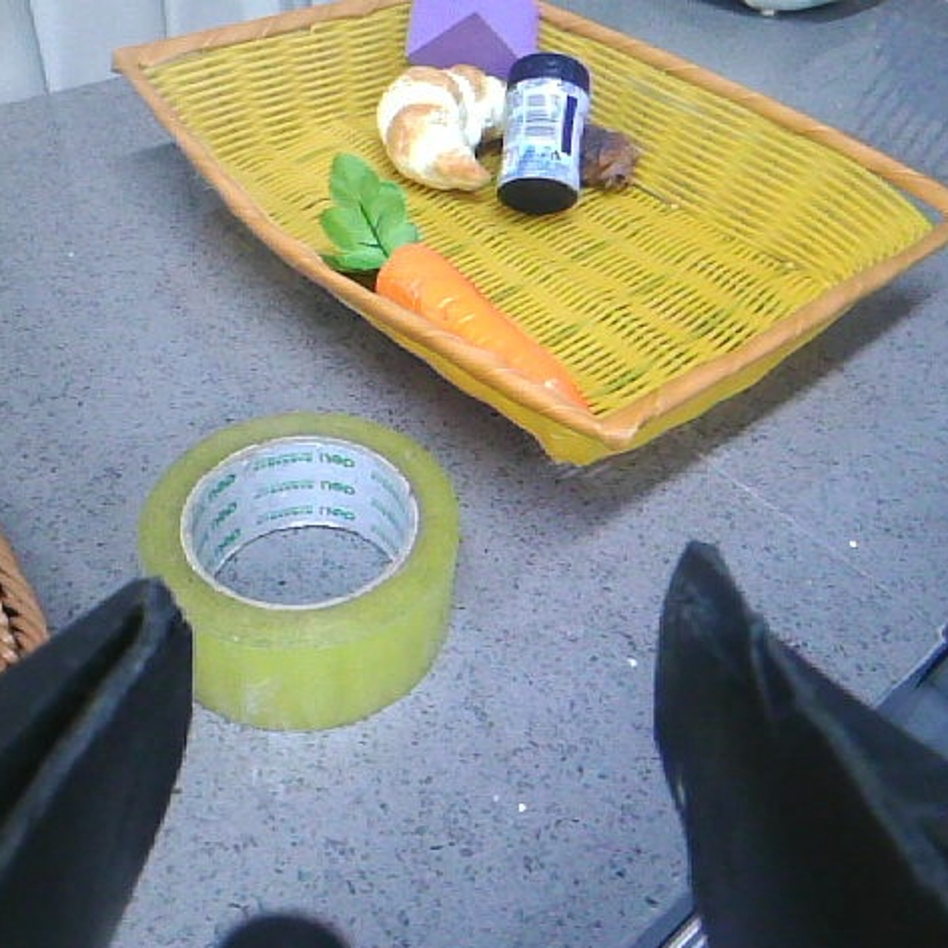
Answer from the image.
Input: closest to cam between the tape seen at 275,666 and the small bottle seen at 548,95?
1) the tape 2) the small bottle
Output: 1
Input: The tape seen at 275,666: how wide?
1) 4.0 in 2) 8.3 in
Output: 1
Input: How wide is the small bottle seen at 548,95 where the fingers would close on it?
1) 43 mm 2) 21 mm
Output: 1
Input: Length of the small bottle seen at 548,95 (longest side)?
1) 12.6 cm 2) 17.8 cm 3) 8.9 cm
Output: 3
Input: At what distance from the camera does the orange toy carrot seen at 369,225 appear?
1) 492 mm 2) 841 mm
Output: 1
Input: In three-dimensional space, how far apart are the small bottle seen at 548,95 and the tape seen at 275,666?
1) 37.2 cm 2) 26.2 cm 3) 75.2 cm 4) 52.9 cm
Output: 1
